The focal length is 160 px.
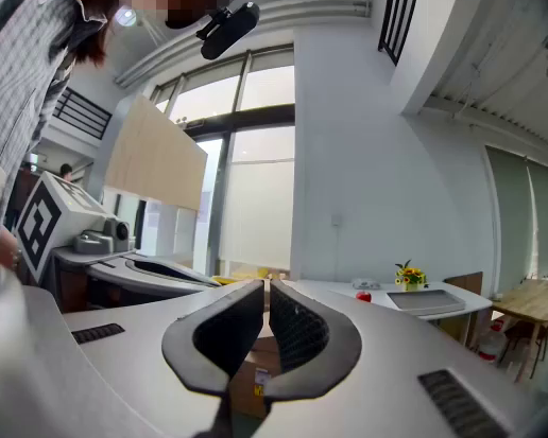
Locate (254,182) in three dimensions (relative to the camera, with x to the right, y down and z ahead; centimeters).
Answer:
(-22.9, -42.3, 184.0)

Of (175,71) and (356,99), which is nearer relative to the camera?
(356,99)

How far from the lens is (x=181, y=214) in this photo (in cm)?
152.0

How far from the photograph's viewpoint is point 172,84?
257.4cm

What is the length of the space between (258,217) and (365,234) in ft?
3.551

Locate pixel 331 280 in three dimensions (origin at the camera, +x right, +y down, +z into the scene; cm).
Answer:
(48.0, 51.5, 127.7)

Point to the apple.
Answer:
(364, 298)

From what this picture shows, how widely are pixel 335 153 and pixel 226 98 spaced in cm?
200.8

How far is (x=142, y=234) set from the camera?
220.5 cm

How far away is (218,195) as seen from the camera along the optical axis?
6.207 feet

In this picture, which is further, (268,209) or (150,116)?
(268,209)

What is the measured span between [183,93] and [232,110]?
5.442ft

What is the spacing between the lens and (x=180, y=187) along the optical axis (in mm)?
1235

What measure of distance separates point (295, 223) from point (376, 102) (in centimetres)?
154.5

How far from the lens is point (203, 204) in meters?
1.955

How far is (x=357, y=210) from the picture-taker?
1280mm

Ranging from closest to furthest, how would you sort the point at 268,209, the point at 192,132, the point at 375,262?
the point at 375,262, the point at 268,209, the point at 192,132

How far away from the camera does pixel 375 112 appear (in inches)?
50.72
